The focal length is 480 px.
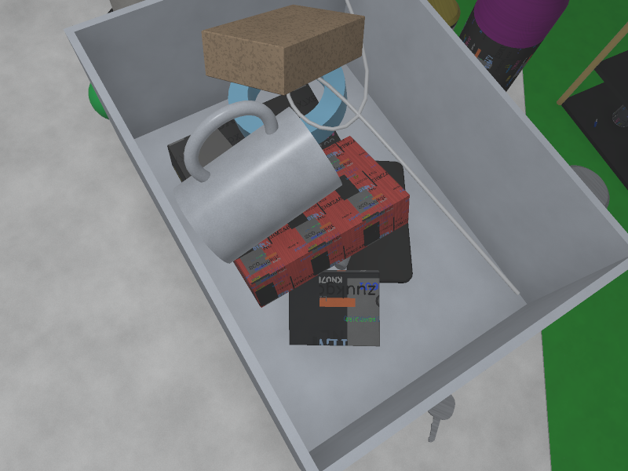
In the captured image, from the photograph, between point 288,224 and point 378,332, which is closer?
point 288,224

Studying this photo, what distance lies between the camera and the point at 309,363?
0.48 meters

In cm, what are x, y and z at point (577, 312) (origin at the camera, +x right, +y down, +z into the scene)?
(79.2, 23.0, 145.8)

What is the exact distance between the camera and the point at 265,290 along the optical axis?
401mm

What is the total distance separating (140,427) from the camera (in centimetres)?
45.0

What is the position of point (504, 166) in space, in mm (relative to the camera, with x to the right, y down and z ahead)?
(179, -65, 455)

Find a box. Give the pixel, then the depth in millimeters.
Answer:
[282,47], 347 millimeters

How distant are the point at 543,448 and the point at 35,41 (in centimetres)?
73.5

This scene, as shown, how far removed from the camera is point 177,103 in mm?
545

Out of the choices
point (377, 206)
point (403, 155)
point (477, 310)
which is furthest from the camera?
point (403, 155)

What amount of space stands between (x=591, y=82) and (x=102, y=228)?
6.162 ft

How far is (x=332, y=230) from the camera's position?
15.99 inches

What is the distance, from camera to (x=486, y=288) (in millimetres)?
529

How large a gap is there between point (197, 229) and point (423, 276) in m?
0.28

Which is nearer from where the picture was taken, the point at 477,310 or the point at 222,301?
the point at 222,301

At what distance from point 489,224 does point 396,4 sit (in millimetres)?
246

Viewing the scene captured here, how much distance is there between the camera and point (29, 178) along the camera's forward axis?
53.1 centimetres

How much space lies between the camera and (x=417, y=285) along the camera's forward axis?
52.3 centimetres
